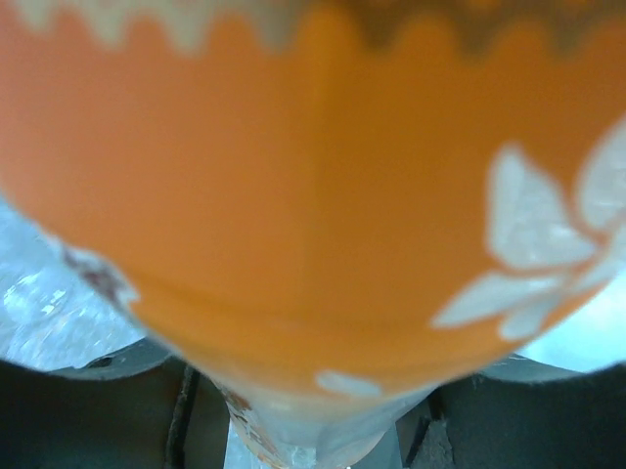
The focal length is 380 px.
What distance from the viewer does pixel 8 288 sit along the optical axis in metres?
0.394

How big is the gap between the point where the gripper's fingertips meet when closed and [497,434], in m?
0.119

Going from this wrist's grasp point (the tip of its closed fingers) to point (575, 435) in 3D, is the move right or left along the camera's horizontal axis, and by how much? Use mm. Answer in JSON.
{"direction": "right", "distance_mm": 22}

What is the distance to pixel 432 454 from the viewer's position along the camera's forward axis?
0.096 feet

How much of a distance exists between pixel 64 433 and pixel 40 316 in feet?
1.451

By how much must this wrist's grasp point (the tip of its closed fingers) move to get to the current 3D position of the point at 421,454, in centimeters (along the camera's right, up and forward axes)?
(1.0, 0.1, -11.9)

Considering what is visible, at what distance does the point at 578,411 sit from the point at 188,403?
0.106 feet

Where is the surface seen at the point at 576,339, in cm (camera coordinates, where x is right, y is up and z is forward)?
(27.7, -11.1, 40.7)

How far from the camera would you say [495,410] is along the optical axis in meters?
0.031

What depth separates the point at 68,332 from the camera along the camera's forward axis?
0.376 meters

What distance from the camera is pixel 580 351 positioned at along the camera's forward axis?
0.400 m

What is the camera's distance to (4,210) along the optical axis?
17.52 inches

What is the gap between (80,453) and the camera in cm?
3.0

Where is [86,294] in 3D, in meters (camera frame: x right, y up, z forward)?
(-0.244, -0.062, 0.399)

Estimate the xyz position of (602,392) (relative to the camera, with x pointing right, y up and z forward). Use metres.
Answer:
(0.024, -0.013, 0.032)

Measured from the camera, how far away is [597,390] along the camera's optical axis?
3.2cm

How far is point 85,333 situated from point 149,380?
416mm

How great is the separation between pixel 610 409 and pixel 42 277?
0.492 m

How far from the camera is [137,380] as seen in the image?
0.108ft
